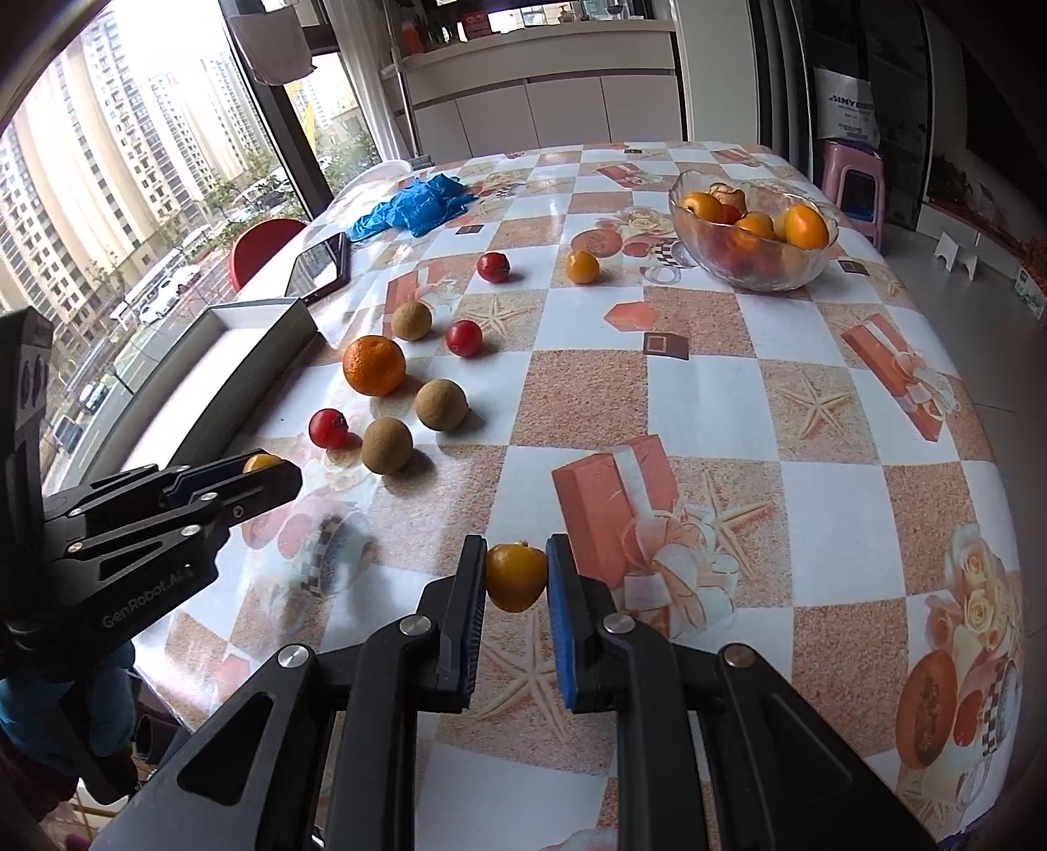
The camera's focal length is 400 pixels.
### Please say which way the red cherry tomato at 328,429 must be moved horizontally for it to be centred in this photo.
right

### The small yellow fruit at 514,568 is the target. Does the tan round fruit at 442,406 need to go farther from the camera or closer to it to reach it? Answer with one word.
closer

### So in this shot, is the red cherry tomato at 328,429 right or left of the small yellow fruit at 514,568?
left

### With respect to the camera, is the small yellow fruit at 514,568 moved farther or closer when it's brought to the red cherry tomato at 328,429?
farther

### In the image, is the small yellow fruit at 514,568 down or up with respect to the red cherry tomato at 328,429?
down

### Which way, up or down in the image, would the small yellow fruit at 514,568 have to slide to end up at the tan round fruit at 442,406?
up

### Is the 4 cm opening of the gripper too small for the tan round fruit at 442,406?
nope

